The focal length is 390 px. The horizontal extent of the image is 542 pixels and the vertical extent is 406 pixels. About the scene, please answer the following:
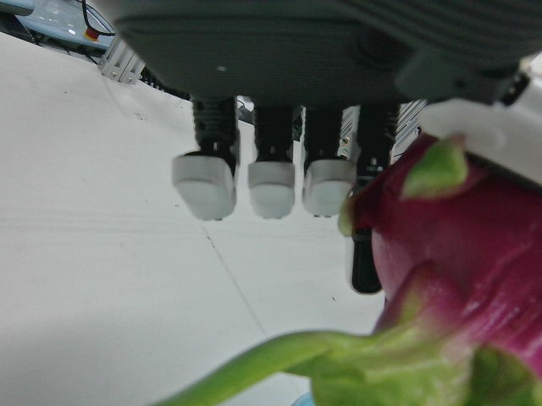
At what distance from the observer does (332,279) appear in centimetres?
69.6

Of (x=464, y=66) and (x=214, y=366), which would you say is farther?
(x=214, y=366)

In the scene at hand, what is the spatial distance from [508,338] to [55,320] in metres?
0.35

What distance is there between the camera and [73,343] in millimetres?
329

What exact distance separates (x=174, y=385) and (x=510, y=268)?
0.34m

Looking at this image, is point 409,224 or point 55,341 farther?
point 55,341

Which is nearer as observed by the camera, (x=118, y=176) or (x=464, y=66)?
(x=464, y=66)

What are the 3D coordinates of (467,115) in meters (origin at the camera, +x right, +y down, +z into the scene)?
(0.041, -0.018, 0.083)

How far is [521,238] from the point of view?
0.09 m

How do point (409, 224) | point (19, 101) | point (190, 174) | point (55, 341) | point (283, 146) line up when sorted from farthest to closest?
point (19, 101) > point (55, 341) > point (283, 146) > point (190, 174) > point (409, 224)

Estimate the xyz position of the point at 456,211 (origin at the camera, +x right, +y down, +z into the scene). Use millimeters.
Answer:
(44, 3, 93)

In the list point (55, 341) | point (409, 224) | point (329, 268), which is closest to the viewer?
point (409, 224)

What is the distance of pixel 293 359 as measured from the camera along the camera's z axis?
10.3 cm

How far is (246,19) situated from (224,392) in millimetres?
101

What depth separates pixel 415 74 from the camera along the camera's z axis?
78mm

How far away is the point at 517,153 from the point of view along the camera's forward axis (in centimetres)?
8.1

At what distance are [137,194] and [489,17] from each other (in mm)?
518

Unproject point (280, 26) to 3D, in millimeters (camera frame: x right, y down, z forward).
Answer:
(2, -35, 78)

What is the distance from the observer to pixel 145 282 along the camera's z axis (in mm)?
426

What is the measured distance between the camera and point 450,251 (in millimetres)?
93

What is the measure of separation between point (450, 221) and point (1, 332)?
0.34m

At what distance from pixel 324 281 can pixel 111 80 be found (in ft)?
1.84

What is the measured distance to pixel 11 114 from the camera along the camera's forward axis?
19.12 inches
